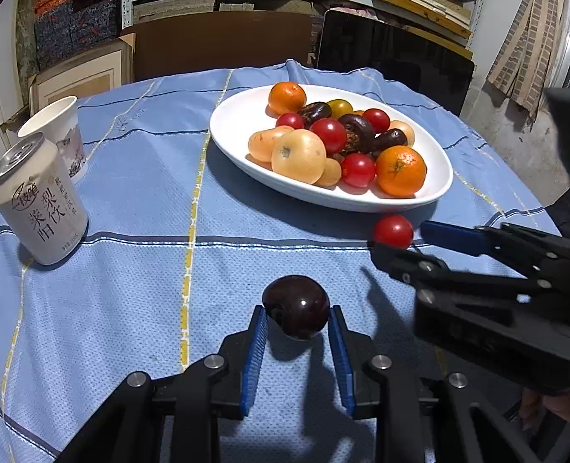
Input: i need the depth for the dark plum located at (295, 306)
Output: 4.2 inches
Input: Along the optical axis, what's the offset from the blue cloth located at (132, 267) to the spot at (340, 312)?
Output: -1.7 inches
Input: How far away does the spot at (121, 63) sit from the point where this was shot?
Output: 31.4 inches
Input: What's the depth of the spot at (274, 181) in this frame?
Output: 6.7 inches
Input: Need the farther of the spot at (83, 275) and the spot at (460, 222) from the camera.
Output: the spot at (460, 222)
